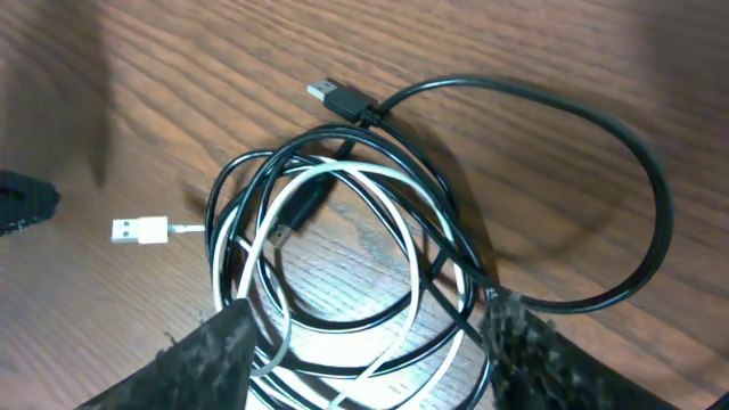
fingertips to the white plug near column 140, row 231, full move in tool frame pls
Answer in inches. 5.2 inches to the left / 1.4 inches down / 4.7 inches forward.
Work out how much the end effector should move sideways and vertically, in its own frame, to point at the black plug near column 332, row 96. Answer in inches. 0.6 inches to the left / 1.7 inches up.
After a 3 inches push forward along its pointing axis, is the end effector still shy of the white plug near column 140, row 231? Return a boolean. True
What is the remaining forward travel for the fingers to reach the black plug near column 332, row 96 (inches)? Approx. 4.7 inches.
